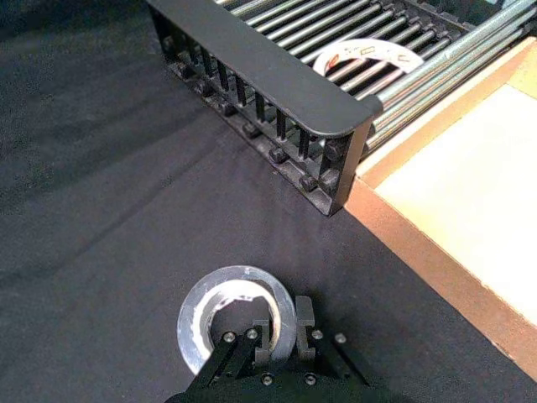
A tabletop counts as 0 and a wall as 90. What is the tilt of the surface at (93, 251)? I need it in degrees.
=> 0°
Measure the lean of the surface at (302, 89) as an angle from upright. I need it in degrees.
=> 90°
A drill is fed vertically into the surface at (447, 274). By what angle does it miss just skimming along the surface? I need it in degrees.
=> 2°
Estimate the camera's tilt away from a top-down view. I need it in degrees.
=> 32°
